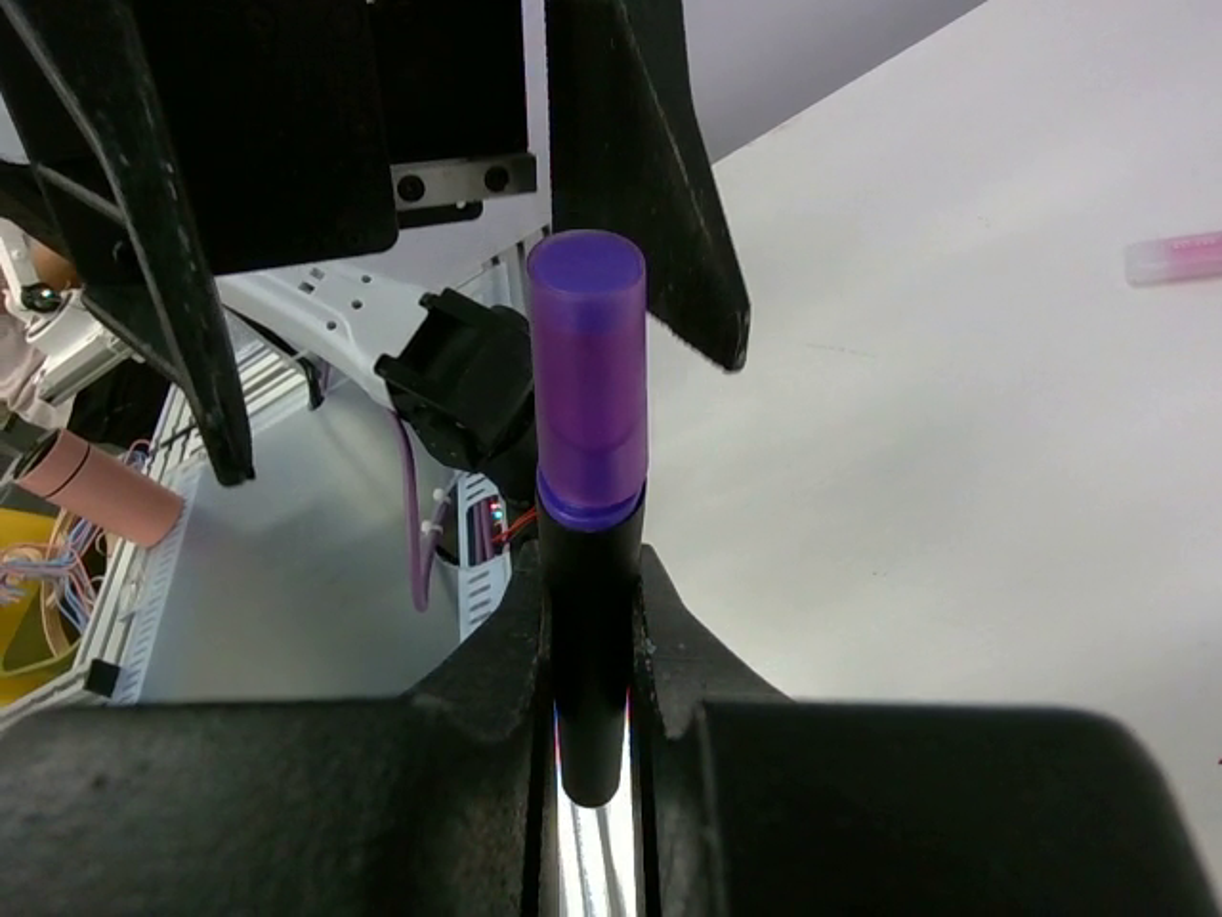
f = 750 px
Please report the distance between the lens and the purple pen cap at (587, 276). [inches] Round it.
3 in
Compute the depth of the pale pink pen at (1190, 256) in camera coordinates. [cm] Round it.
37 cm
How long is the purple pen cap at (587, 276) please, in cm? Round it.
4 cm
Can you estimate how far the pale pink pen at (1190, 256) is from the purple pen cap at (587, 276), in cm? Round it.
42 cm
